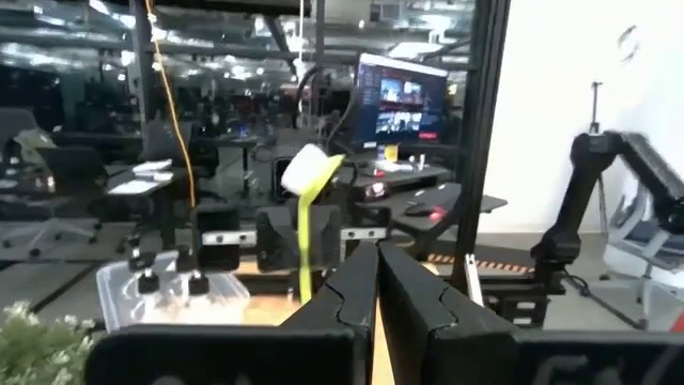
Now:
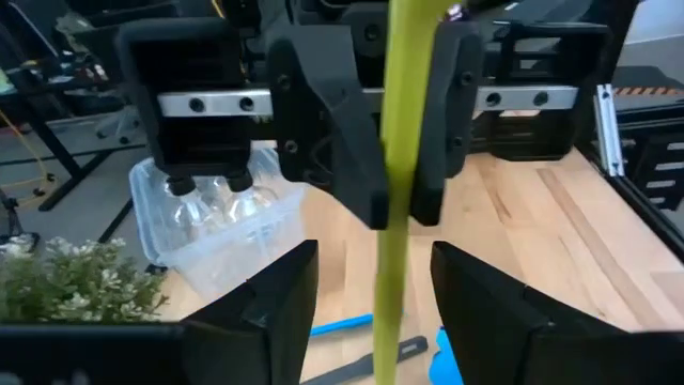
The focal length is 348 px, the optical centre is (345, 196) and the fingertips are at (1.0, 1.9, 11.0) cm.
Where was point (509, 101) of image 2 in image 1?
[358, 234]
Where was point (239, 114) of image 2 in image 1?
[237, 243]
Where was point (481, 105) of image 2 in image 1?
[345, 236]
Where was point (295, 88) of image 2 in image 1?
[268, 229]
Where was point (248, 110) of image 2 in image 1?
[242, 241]
